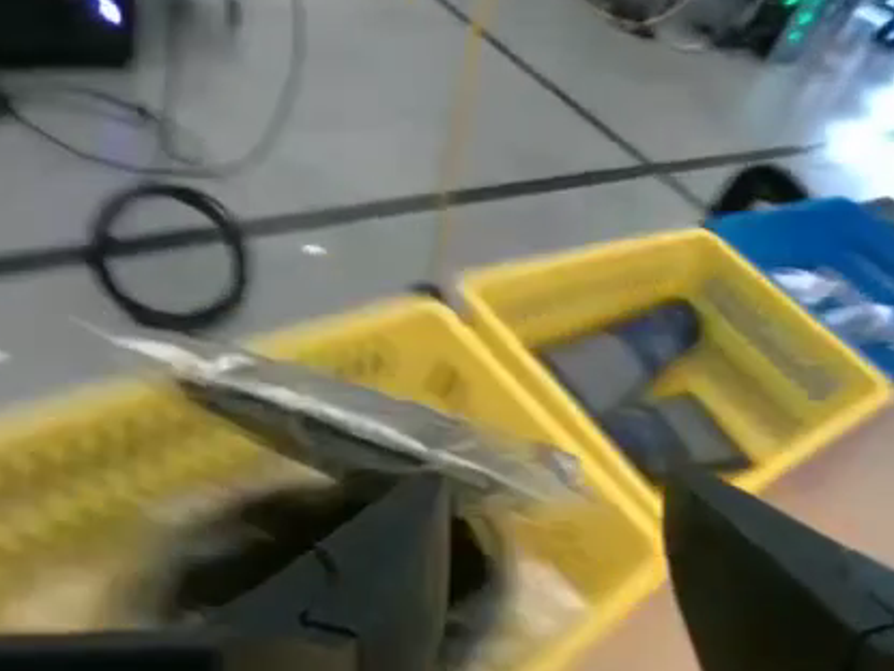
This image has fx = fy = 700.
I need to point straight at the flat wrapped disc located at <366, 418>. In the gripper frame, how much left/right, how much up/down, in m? 0.042 metres to the left, then 0.020 metres down
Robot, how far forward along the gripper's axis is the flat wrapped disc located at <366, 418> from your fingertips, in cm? Around 7.1 centimetres
